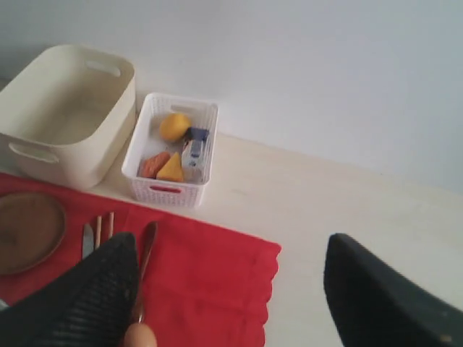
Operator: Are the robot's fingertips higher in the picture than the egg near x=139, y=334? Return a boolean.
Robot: true
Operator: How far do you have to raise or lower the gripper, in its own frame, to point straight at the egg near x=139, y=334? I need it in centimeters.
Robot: down: 31.6
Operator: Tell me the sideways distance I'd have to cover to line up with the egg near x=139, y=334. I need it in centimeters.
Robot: left: 12.0
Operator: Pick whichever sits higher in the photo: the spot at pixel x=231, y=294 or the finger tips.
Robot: the finger tips
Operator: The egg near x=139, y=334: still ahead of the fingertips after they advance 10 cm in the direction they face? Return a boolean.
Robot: true
